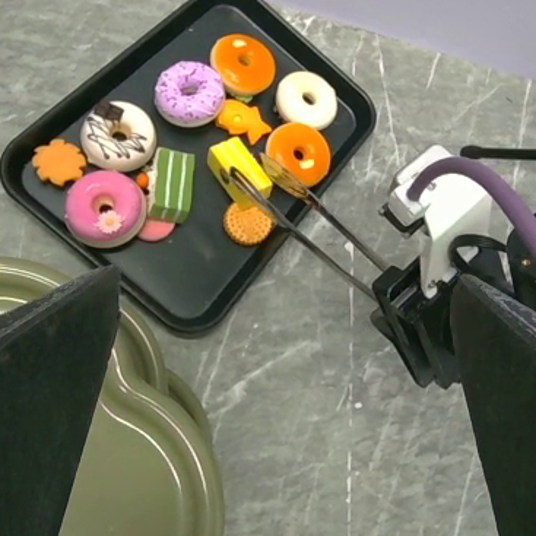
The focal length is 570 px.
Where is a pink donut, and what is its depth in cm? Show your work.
Position in the image: (105, 206)
Opposite edges: (64, 209), (145, 209)
Apparent span = 145 - 64 = 81 px
Physical span ≈ 6.7 cm
Depth = focal length · physical span / apparent span = 570 · 6.7 / 81 = 47.1 cm
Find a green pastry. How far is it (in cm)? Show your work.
Position in the image: (174, 183)
Opposite edges: (167, 220), (176, 150)
Apparent span = √((176 - 167)² + (220 - 150)²) = 71 px
Physical span ≈ 6.7 cm
Depth = focal length · physical span / apparent span = 570 · 6.7 / 71 = 53.8 cm
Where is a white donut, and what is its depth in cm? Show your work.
Position in the image: (307, 98)
Opposite edges: (276, 100), (336, 100)
Apparent span = 336 - 276 = 60 px
Physical span ≈ 6.8 cm
Depth = focal length · physical span / apparent span = 570 · 6.8 / 60 = 64.6 cm
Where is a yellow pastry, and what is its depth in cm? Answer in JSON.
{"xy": [230, 162], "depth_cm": 55.4}
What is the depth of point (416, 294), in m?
0.349
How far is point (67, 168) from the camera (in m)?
0.511
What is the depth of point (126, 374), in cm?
24.4
